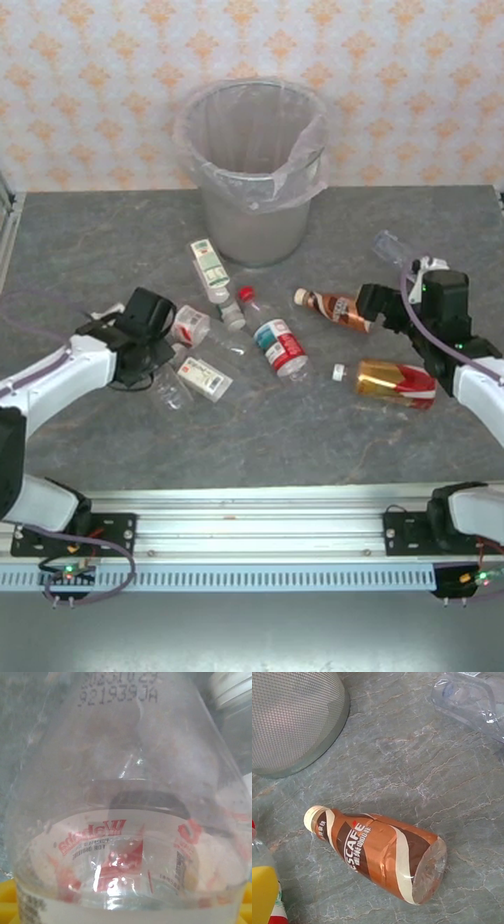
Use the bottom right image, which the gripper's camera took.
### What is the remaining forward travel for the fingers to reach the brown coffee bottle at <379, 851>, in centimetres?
Something like 8.0 centimetres.

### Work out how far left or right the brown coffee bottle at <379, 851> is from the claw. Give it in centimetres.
It's 1.2 centimetres to the left.

